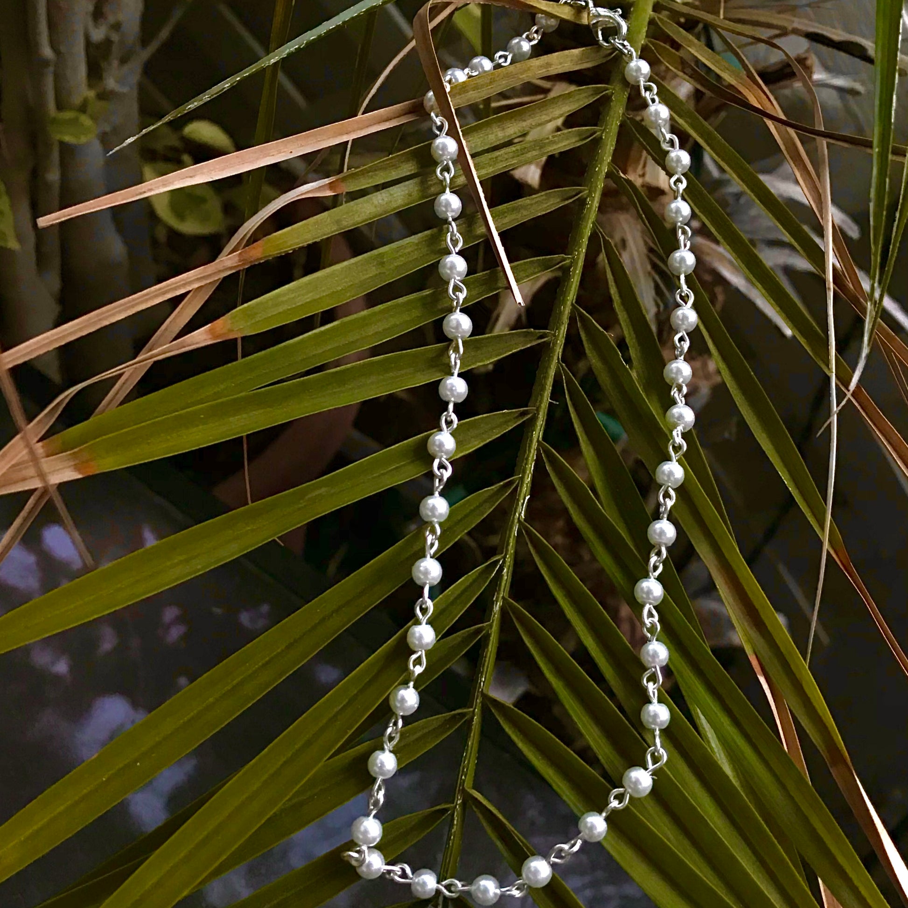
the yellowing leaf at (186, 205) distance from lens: 35.2 cm.
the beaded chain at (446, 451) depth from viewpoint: 24.3 cm.
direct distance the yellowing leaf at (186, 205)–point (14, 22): 7.3 cm.
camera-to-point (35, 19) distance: 31.4 cm.
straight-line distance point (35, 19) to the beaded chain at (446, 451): 19.4 cm.
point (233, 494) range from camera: 37.0 cm.
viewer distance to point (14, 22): 31.5 cm.
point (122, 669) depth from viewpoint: 34.1 cm.
